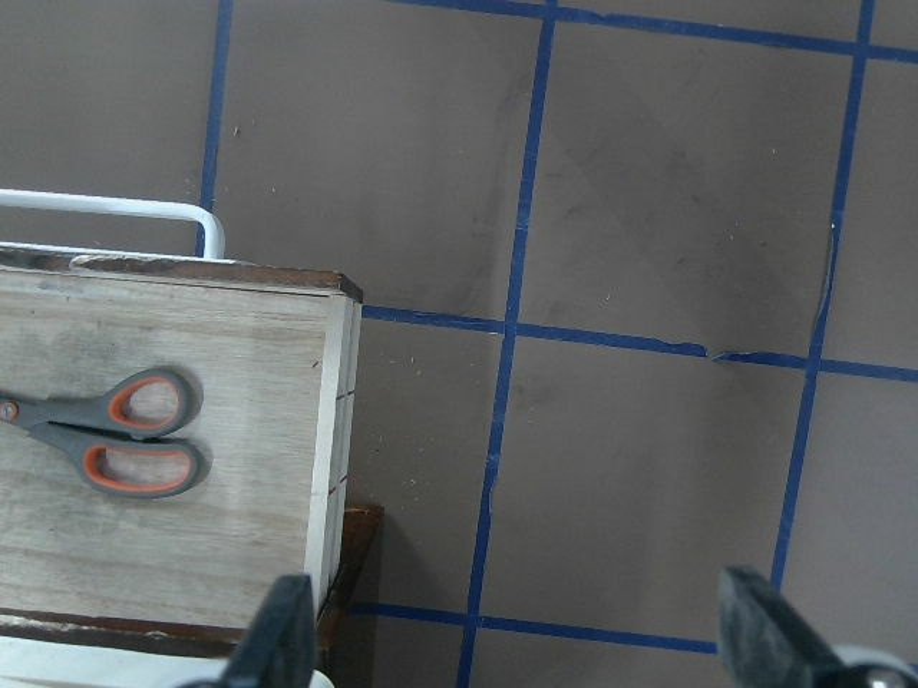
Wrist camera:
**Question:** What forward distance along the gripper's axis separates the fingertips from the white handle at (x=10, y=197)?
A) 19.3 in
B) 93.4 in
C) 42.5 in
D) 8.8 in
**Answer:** D) 8.8 in

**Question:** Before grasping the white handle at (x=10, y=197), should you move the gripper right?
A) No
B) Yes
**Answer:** A) No

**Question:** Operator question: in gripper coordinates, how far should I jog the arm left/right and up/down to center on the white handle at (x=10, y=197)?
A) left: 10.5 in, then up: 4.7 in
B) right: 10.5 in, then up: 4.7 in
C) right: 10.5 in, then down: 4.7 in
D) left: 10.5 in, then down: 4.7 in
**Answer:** A) left: 10.5 in, then up: 4.7 in

